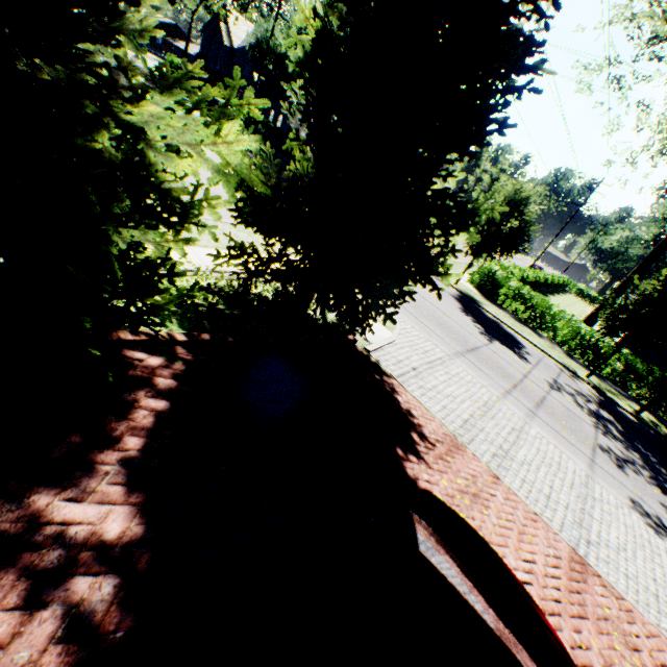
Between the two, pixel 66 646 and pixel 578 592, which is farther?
pixel 578 592

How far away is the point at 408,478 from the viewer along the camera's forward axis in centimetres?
502

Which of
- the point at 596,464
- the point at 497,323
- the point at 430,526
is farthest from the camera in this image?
the point at 497,323

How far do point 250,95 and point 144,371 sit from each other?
330 centimetres

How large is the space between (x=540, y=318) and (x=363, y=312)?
1743 cm

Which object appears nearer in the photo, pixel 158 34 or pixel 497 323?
pixel 158 34

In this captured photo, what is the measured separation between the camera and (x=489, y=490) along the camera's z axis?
241 inches

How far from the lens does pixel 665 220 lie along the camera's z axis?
219 ft

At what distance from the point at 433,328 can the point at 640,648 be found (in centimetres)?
870

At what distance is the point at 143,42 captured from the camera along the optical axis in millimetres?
3398

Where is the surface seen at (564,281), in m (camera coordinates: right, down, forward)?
(37.33, -8.34, 53.94)

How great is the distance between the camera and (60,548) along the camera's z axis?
2211 millimetres

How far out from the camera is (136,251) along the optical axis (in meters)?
3.41

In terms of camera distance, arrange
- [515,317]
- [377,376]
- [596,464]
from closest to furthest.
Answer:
[377,376] → [596,464] → [515,317]

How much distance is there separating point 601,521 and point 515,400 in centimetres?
370

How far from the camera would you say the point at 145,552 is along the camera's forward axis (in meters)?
2.45

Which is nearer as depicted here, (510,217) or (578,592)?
(578,592)

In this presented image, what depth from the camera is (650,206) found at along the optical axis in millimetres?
71188

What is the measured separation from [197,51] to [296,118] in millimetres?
69664

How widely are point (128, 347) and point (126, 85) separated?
2688 mm

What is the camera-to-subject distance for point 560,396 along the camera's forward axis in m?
12.5

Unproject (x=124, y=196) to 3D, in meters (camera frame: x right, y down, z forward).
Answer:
(-1.24, -0.81, 1.98)

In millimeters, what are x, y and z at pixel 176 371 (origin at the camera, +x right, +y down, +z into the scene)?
(-1957, 475, 4160)
